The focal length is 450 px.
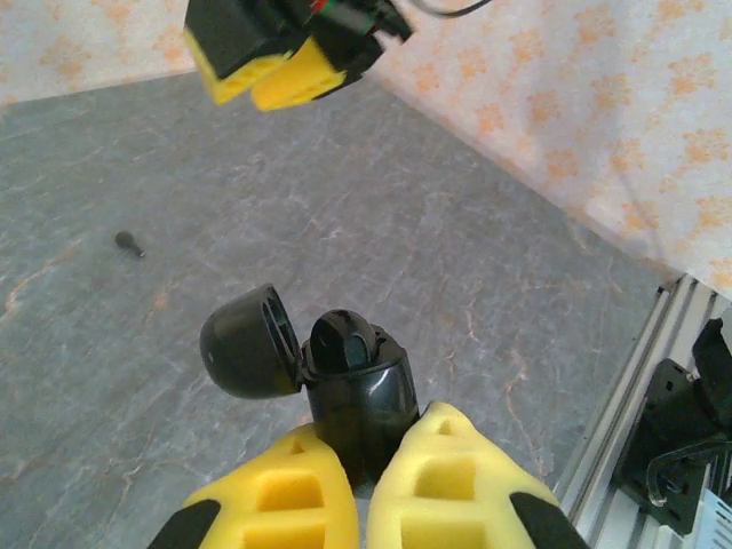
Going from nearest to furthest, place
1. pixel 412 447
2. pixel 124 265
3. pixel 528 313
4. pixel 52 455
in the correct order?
1. pixel 412 447
2. pixel 52 455
3. pixel 124 265
4. pixel 528 313

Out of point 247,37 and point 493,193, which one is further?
point 493,193

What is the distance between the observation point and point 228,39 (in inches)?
8.41

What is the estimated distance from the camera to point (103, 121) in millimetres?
546

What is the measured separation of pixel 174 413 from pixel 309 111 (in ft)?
1.64

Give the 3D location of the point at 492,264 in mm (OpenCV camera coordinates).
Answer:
(165, -14, 564)

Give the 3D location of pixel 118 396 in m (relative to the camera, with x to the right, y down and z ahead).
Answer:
(-0.185, 0.092, 0.342)

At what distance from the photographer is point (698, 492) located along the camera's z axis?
41.6 cm

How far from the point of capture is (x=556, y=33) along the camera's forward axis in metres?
0.65

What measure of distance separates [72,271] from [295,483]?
413 millimetres

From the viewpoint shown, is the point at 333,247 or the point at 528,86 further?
the point at 528,86

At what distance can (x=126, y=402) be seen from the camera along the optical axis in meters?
0.34

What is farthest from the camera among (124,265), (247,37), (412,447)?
(124,265)

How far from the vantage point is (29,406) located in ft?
1.05

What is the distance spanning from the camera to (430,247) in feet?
1.81

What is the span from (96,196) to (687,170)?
0.75 m

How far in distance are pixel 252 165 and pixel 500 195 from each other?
14.37 inches

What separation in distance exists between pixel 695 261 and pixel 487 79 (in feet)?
1.39

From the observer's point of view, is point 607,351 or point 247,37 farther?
point 607,351

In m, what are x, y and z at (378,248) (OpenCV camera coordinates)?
(0.020, -0.031, 0.526)

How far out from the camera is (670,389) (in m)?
0.50

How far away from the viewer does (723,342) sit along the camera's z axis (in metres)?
0.36

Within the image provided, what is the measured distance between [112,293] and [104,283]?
0.047 ft
